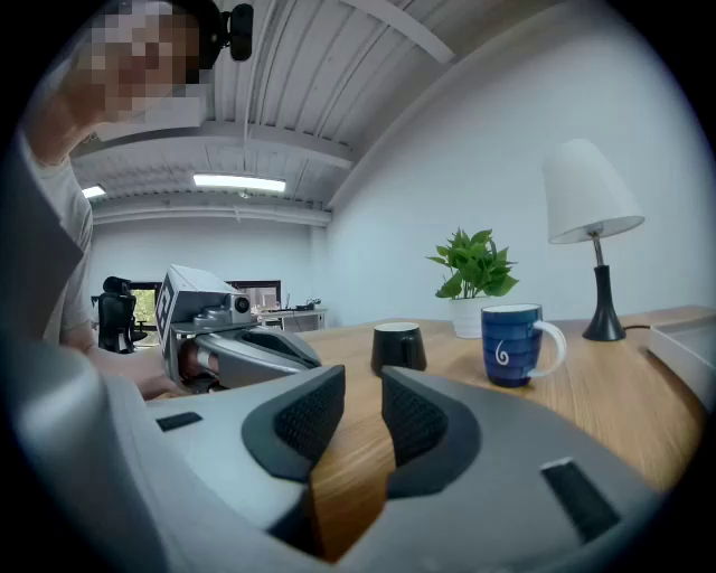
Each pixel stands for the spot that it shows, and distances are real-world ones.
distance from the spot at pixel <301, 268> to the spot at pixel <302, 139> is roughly 2.16 metres
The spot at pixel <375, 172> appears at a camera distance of 1.80 metres.
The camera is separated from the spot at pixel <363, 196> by 2.03 metres.
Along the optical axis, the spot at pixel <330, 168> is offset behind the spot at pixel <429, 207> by 1.13 metres.
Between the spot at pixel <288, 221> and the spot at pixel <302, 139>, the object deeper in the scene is the spot at pixel <288, 221>.
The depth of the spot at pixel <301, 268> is 3.17 metres.
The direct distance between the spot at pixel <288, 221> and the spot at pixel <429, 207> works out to 2.46 metres.
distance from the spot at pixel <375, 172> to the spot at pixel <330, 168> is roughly 1.00 metres
